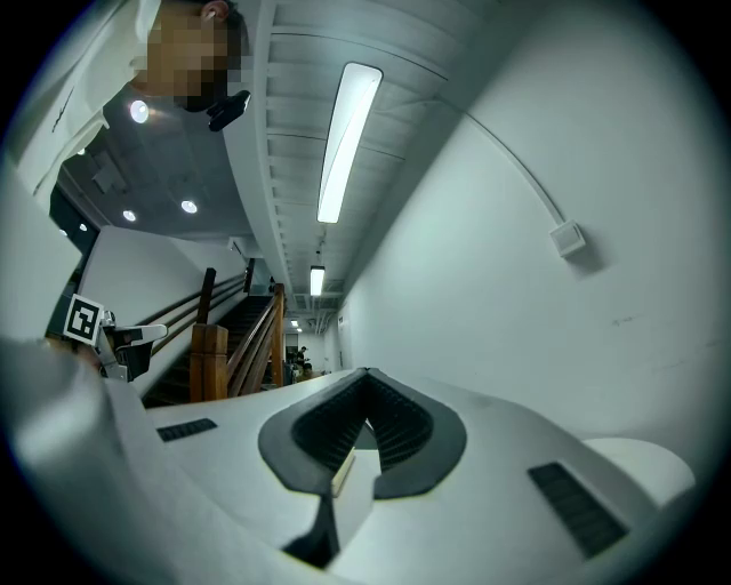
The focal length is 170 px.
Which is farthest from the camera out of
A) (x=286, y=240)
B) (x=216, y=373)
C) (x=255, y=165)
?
(x=286, y=240)

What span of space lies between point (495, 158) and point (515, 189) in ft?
0.64

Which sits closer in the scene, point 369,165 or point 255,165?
point 255,165

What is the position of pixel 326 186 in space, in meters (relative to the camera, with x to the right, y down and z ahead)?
(-0.309, -0.718, 1.146)

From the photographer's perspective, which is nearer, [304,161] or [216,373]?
[216,373]

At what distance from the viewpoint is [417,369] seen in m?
1.11

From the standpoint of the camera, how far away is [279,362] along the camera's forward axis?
248.0 centimetres

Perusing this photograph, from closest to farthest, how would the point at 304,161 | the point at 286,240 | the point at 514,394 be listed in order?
the point at 514,394 < the point at 304,161 < the point at 286,240

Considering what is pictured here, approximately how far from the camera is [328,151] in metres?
0.89

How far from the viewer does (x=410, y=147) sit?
1213mm

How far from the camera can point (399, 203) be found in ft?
4.69

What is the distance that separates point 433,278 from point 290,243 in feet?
6.86

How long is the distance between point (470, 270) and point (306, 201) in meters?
1.68

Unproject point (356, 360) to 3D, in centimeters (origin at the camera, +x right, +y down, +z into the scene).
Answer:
(-18.0, 121.3, 260.6)

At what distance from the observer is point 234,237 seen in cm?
516.0

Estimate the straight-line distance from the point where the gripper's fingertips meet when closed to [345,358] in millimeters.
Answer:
3581

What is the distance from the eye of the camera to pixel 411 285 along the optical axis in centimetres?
124.1

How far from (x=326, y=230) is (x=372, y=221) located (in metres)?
0.62

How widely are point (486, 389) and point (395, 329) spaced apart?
2.947 feet

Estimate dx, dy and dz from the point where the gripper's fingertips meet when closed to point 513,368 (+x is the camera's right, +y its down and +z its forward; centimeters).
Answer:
(56.1, 26.8, 39.6)

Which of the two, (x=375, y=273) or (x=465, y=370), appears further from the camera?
(x=375, y=273)

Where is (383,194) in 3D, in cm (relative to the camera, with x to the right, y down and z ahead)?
(16.0, -95.8, 171.1)

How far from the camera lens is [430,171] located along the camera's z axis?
1008 millimetres

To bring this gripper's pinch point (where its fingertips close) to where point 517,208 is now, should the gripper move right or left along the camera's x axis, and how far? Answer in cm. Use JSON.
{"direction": "right", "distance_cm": 58.0}

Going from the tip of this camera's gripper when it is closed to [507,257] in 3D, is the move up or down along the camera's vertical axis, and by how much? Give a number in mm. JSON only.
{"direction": "up", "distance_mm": 158}

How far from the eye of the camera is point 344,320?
3548mm

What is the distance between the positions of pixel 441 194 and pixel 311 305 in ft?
13.15
